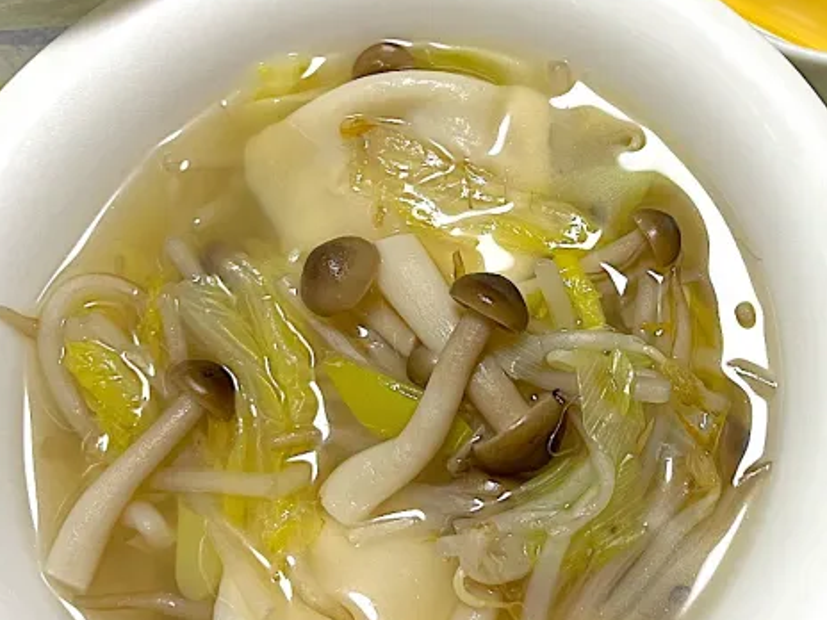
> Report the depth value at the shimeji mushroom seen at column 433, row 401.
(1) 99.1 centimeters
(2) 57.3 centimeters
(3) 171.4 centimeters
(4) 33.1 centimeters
4
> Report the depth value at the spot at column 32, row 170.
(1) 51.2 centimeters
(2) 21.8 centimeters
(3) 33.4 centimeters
3
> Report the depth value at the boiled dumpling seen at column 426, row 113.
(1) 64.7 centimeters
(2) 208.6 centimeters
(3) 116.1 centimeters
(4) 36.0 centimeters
4
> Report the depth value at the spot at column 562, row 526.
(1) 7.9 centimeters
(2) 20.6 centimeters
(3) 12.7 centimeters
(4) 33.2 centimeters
4
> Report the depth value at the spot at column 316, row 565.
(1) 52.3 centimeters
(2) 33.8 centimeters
2
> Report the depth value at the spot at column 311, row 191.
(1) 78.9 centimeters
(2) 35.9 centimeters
2
